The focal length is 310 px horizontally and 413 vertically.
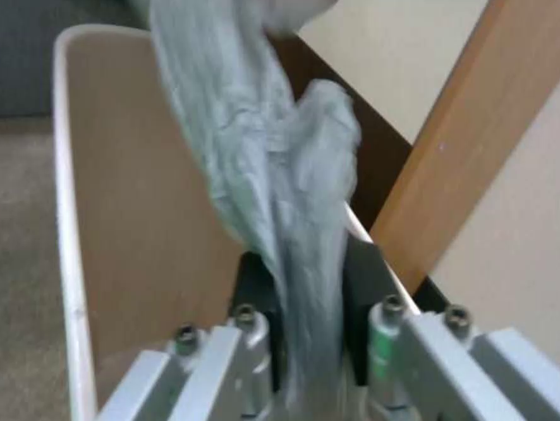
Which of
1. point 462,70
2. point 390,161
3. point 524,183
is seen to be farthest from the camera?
point 524,183

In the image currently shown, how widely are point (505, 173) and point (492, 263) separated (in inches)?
4.71

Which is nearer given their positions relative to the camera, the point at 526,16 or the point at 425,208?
the point at 526,16

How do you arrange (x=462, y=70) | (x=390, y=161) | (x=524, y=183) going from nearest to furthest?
1. (x=462, y=70)
2. (x=390, y=161)
3. (x=524, y=183)

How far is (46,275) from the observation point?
0.40 meters

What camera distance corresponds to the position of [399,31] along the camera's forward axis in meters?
0.31

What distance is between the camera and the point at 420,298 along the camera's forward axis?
0.64 metres

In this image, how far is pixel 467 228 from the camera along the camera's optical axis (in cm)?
56.8

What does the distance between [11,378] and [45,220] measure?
0.19 metres

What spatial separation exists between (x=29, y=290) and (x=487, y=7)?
21.42 inches

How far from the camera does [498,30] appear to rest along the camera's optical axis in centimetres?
26.5

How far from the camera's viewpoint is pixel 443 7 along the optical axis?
27.8 cm

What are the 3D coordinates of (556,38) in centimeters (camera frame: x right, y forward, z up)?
(32.8, 36.0, 15.2)

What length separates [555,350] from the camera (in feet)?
1.58

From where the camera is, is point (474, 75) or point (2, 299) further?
point (2, 299)

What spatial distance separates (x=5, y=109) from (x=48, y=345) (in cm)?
31.8

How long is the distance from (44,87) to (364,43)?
0.50 meters

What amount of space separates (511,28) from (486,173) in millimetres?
251

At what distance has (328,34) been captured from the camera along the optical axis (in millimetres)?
378

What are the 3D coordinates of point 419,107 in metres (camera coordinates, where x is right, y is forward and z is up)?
(0.139, 0.305, 0.077)

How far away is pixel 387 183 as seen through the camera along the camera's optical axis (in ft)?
1.13

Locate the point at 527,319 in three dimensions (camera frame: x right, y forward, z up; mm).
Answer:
(417, 506, -138)

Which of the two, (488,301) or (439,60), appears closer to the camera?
(439,60)
